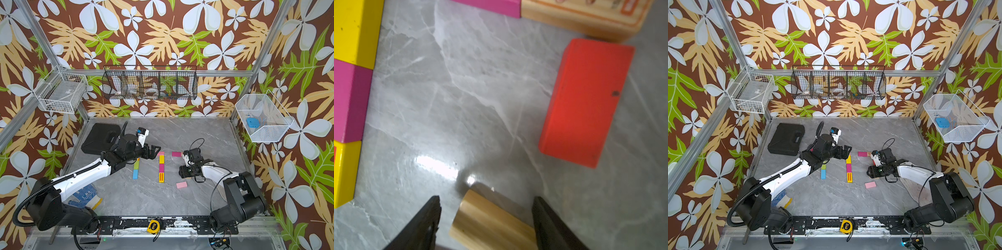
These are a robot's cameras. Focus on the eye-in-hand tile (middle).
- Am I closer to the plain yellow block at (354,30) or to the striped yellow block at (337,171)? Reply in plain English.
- Weighing the plain yellow block at (354,30) against the striped yellow block at (337,171), the one closer to the hand is the striped yellow block.
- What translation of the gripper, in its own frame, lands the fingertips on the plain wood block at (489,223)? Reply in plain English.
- Expressed in the hand's own frame, the displacement to the plain wood block at (489,223) is 0.2 centimeters to the right, 0.7 centimeters down and 0.7 centimeters back.
